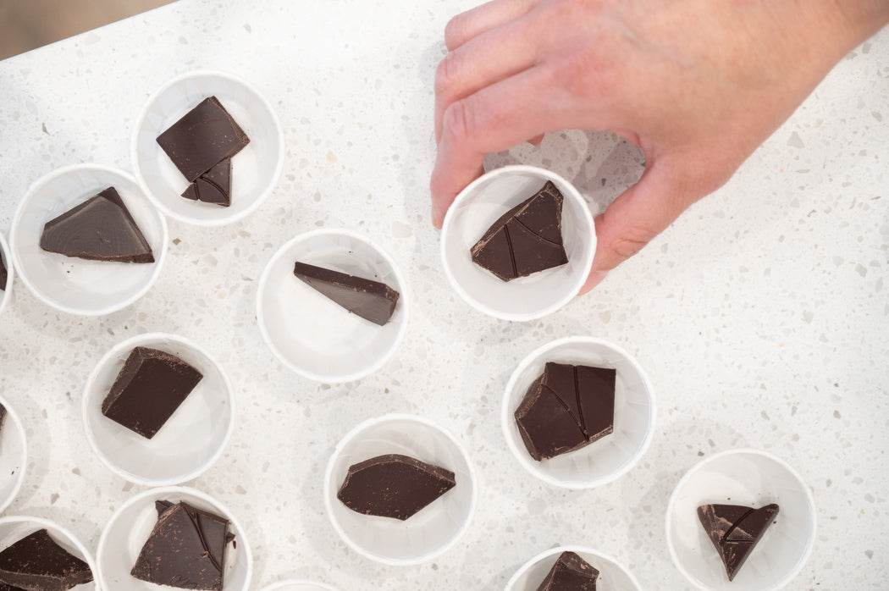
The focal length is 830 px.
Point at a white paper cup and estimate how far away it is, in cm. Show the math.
Location: (74, 271)
Endpoints: (41, 179), (124, 306)
Size in the image = sqrt((124 - 41)^2 + (306 - 179)^2) = 152 px
Physical size ≈ 6.0 cm
Distance = focal length * physical size / size in the image = 830 * 6.0 / 152 = 32.8 cm
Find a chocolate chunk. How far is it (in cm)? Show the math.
Location: (394, 485)
Endpoints: (337, 493), (455, 481)
Size in the image = sqrt((455 - 337)^2 + (493 - 481)^2) = 119 px
Physical size ≈ 4.6 cm
Distance = focal length * physical size / size in the image = 830 * 4.6 / 119 = 32.1 cm
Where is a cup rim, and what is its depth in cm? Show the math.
Location: (567, 195)
Endpoints: (489, 316), (544, 168)
Size in the image = sqrt((544 - 489)^2 + (316 - 168)^2) = 158 px
Physical size ≈ 5.8 cm
Distance = focal length * physical size / size in the image = 830 * 5.8 / 158 = 30.5 cm
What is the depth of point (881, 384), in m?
0.335
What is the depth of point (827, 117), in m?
0.332
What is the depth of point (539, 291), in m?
0.320
